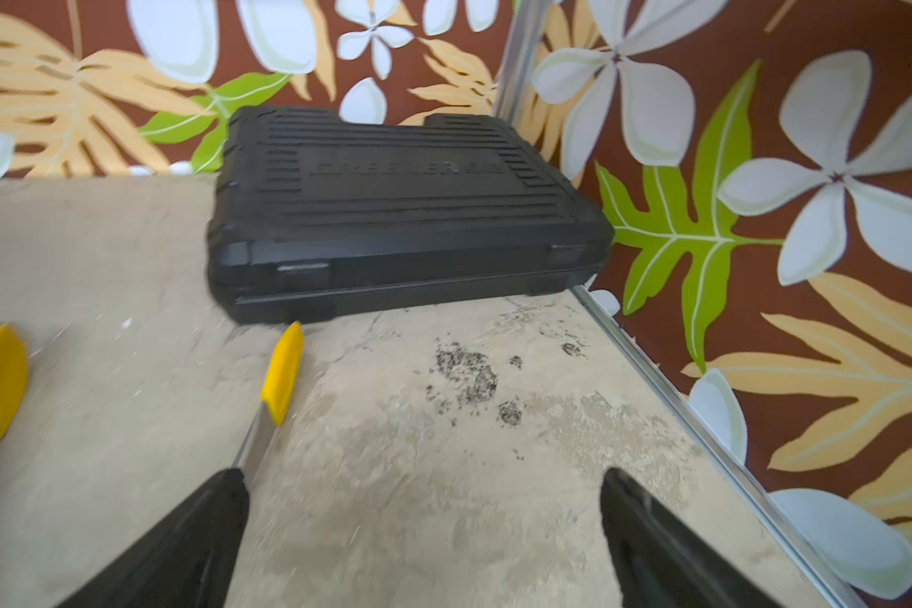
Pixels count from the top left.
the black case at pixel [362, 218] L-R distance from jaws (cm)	5 to the left
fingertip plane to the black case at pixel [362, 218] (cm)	23
